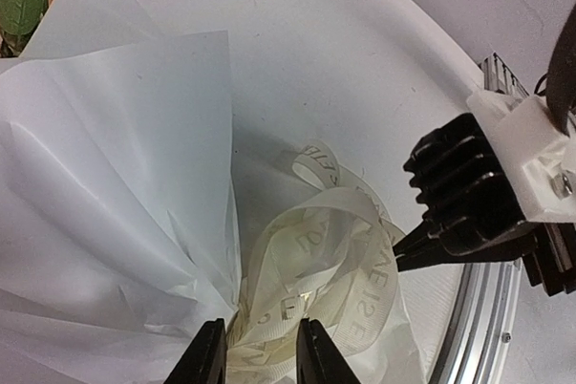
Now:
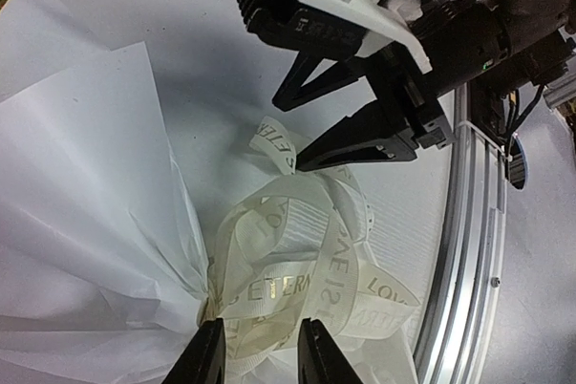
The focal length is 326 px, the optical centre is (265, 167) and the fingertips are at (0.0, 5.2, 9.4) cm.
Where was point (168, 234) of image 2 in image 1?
[207, 237]
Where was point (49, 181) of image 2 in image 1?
[101, 151]
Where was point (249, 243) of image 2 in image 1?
[285, 257]
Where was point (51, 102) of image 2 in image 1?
[117, 72]
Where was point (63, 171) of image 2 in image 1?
[117, 145]
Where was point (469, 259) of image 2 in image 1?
[483, 312]
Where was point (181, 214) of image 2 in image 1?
[223, 218]
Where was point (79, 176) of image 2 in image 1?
[132, 154]
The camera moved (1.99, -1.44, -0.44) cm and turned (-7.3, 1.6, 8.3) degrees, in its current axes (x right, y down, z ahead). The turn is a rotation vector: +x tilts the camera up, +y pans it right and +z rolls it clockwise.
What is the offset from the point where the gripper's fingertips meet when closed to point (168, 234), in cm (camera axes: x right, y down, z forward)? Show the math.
Match in image 1: (207, 237)
Lens distortion: too large to triangulate
Depth by eye ≈ 13.3 cm
Right of the camera ≈ -4.2 cm
Down from the camera ≈ 2.9 cm
Offset = (right, down, depth) - fingertips = (-4.2, 2.9, 13.3) - (0.0, 5.2, 9.4) = (-4.2, -2.3, 3.9) cm
Is that point where the fingertips would close? no
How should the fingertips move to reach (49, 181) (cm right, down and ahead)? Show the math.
Match in image 1: (101, 151)
Lens distortion: large, but it has little effect on this depth
Corrected for the turn = (101, 151) rotated by (7.3, -1.6, -8.3) degrees = (84, 134)
Parallax in y = 134 - 181 = -47 px
Pixels from centre = 134 - 167 = -33 px
Depth = (focal length × move down - pixels from centre × move ahead) / parallax = (326 × (-1.44) - (-33) × (-0.44)) / (-47) = (-469.44 - 14.52) / (-47) = -483.96 / (-47) = 10.3 cm
Right of the camera ≈ -8.1 cm
Down from the camera ≈ 0.5 cm
Offset = (right, down, depth) - fingertips = (-8.1, 0.5, 10.3) - (0.0, 5.2, 9.4) = (-8.1, -4.7, 0.9) cm
Is that point where the fingertips would close? no
